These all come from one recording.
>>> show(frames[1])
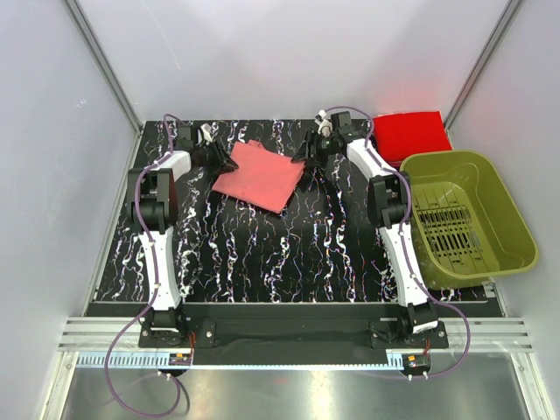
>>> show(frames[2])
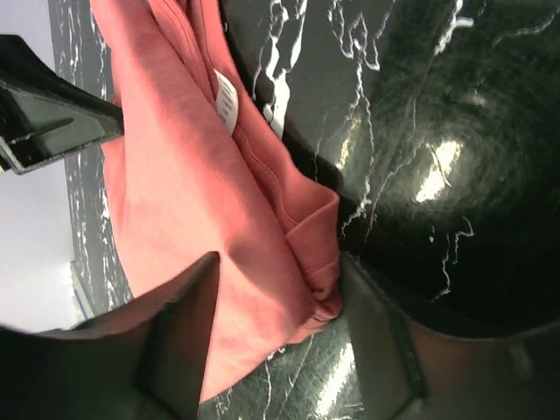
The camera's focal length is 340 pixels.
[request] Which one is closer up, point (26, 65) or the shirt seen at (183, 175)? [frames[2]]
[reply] the shirt seen at (183, 175)
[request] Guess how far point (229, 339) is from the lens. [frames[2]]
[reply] ~17.9 cm
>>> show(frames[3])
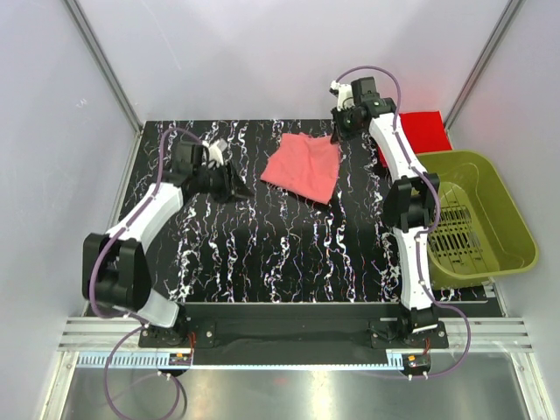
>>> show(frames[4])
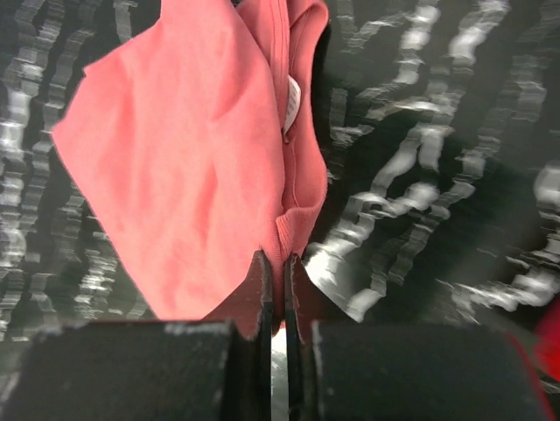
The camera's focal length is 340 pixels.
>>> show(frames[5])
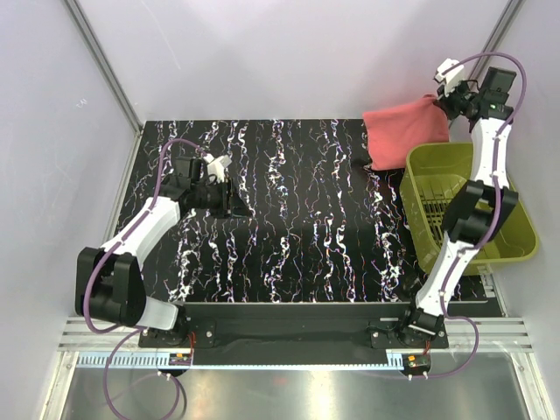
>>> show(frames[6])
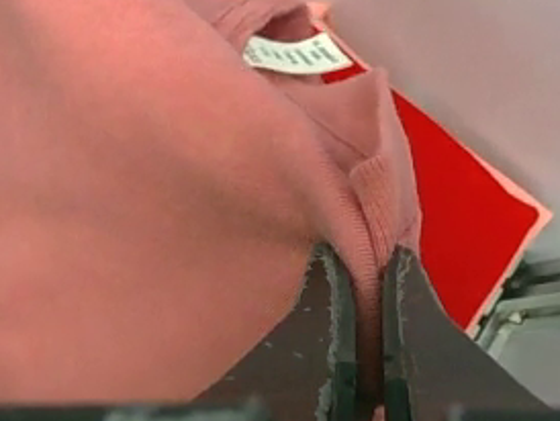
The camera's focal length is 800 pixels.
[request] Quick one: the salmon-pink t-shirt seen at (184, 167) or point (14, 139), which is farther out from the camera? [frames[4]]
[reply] point (14, 139)
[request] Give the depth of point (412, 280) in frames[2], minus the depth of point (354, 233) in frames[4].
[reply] -14.2 cm
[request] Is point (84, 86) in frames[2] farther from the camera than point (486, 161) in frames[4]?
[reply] yes
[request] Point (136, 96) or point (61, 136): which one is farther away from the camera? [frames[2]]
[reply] point (61, 136)
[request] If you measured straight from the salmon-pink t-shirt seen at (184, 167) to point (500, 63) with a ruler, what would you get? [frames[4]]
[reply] ~23.6 cm
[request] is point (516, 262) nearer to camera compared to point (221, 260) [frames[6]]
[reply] no
